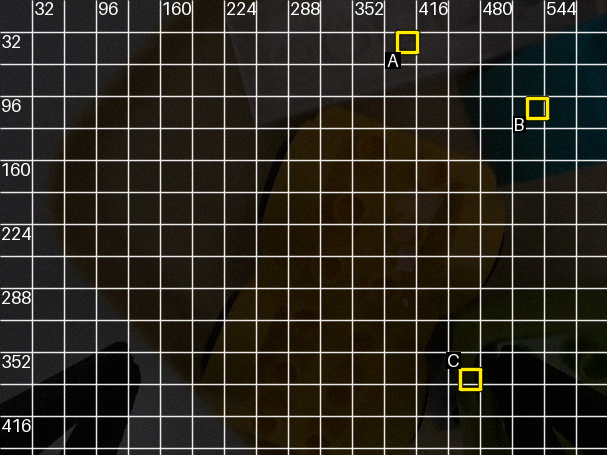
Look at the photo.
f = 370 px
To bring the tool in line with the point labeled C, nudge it right.
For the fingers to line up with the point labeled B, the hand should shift 0.058 m right.
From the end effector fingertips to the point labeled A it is 0.093 m.
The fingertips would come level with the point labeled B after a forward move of 0.029 m.
